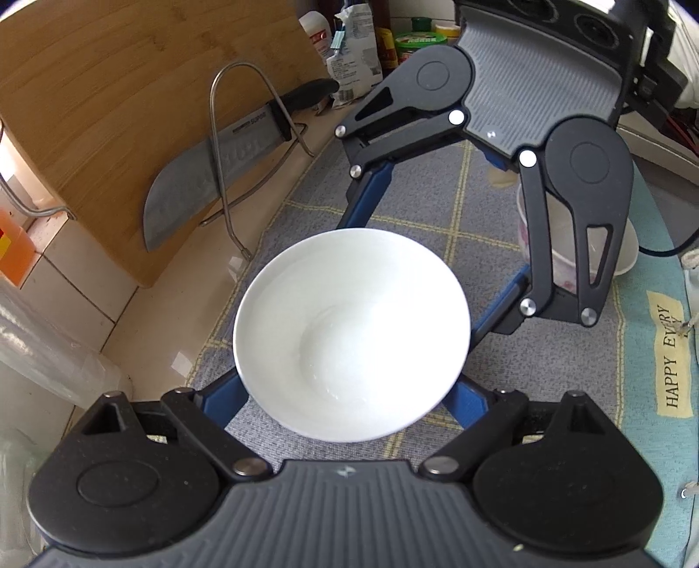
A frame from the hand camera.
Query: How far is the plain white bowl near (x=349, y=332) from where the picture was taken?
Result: 16.7cm
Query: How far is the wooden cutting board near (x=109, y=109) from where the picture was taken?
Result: 15.1cm
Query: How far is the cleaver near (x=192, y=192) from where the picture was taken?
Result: 21.9cm
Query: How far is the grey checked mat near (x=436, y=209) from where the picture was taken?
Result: 28.1cm
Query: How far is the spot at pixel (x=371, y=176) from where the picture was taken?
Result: 16.4cm
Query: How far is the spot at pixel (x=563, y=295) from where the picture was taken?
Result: 11.3cm
